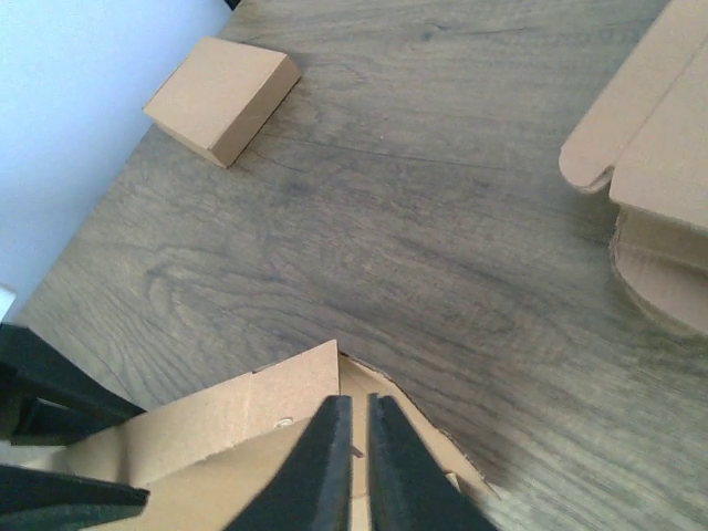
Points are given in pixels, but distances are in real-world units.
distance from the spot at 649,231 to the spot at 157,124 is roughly 56 cm
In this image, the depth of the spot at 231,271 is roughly 40 cm.
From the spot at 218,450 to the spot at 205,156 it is 40 cm.
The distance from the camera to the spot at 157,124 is 57 cm.
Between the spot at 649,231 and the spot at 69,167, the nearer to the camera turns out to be the spot at 649,231.
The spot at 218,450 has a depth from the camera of 16 cm.
